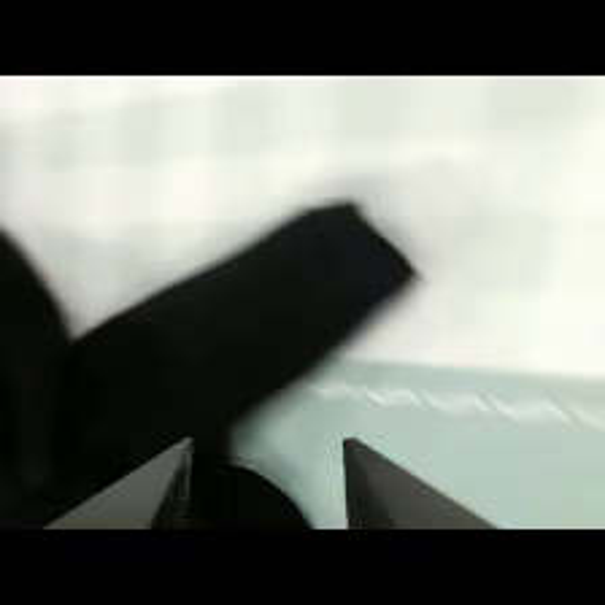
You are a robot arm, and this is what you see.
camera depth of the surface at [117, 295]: 17 in
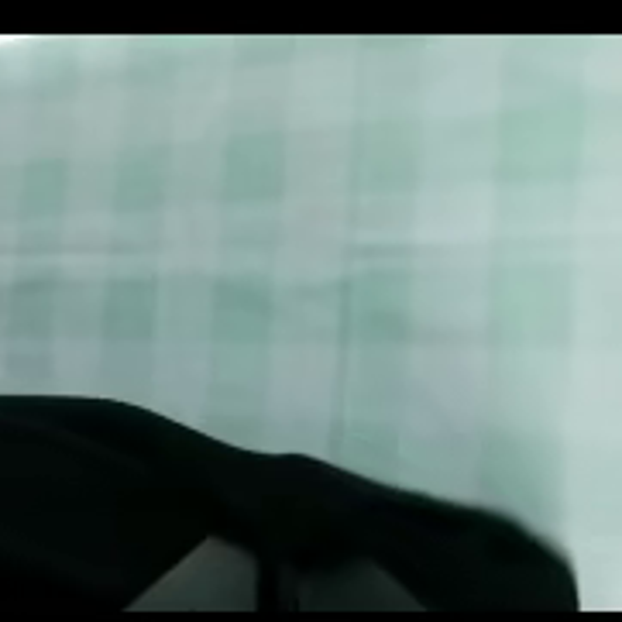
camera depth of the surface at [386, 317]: 17 in
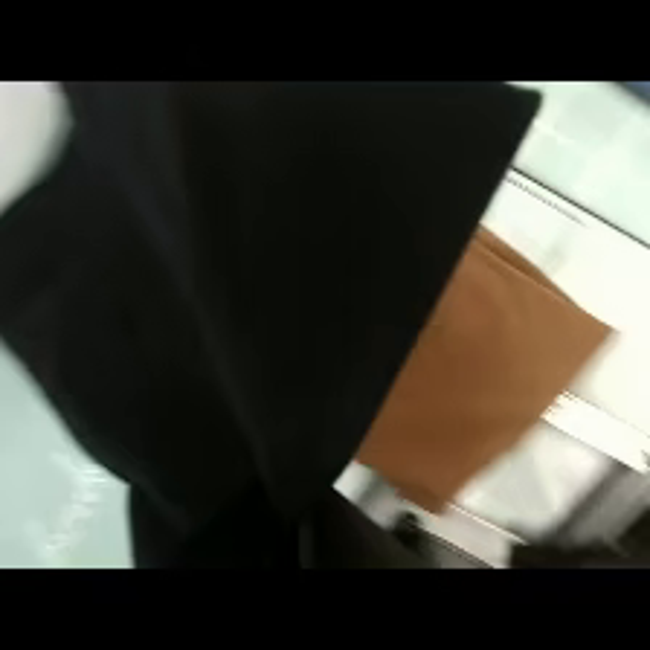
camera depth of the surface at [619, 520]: 19 in
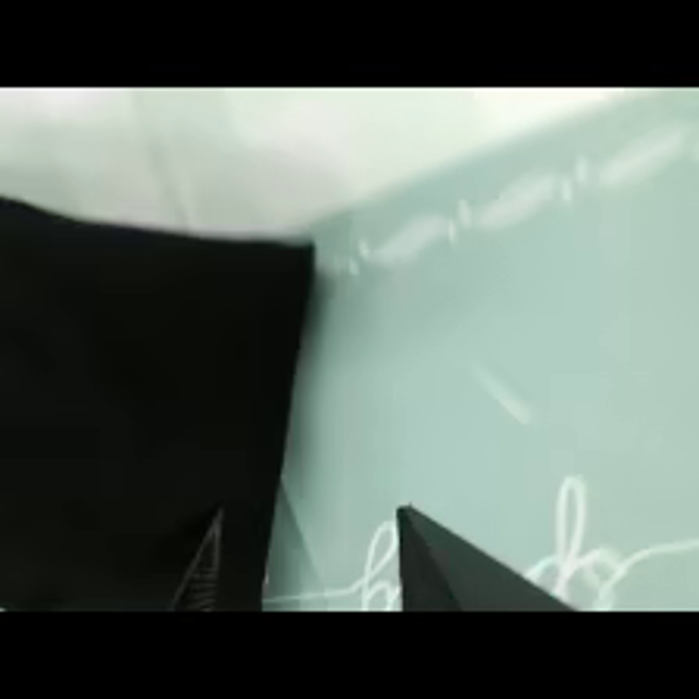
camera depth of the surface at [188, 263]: 10 in
